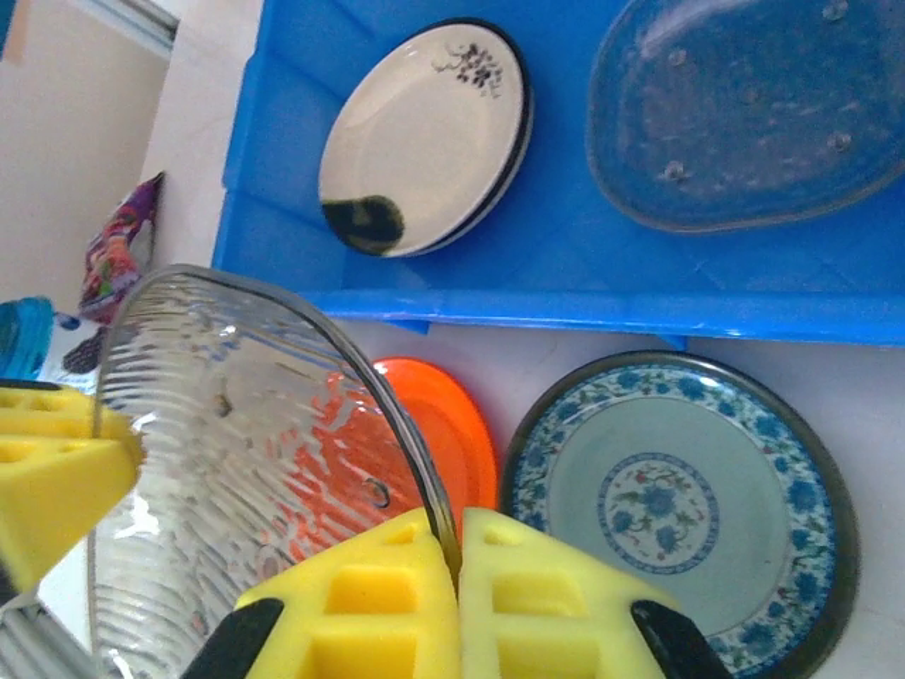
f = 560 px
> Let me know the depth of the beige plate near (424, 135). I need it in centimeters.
35.2 cm.
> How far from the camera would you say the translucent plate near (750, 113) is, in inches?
9.9 in.
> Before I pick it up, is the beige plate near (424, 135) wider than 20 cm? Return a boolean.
False
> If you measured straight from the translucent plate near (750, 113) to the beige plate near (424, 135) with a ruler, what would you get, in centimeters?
18.5 cm.
